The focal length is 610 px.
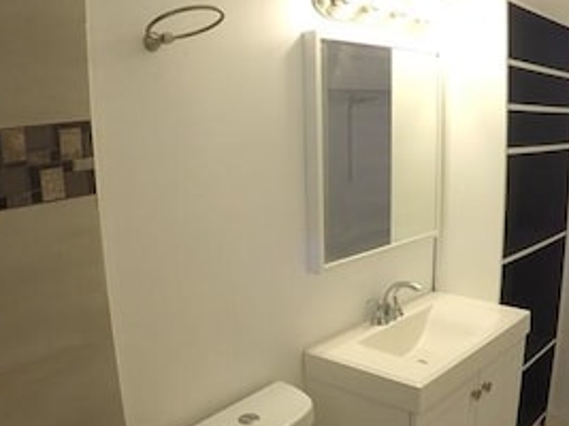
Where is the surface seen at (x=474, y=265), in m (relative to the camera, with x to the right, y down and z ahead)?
(0.78, 0.23, 2.48)

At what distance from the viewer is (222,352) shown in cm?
177

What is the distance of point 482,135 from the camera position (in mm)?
2422

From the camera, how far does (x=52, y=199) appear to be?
1403 millimetres

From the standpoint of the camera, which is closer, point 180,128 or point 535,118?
point 180,128

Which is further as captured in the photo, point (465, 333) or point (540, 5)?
point (540, 5)

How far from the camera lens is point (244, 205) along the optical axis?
1798mm

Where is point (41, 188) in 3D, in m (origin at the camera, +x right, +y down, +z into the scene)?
(-0.53, -0.04, 1.39)

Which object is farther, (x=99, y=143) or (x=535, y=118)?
(x=535, y=118)

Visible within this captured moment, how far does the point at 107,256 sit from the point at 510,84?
1.65 meters

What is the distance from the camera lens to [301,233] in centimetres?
198

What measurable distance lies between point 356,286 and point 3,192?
4.13 ft

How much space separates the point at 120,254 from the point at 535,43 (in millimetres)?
1915

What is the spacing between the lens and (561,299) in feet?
9.91

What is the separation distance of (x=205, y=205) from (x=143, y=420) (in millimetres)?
604

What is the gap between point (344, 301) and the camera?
2.16m

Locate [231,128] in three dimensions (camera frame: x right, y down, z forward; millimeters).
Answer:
(-143, -219, 1752)

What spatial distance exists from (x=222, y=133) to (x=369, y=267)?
830 mm

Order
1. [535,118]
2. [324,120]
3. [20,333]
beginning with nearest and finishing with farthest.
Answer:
[20,333]
[324,120]
[535,118]

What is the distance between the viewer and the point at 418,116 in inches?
93.9

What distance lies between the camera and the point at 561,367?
305 cm

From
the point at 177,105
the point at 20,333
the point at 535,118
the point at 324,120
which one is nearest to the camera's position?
the point at 20,333

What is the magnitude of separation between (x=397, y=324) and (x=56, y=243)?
1.30m
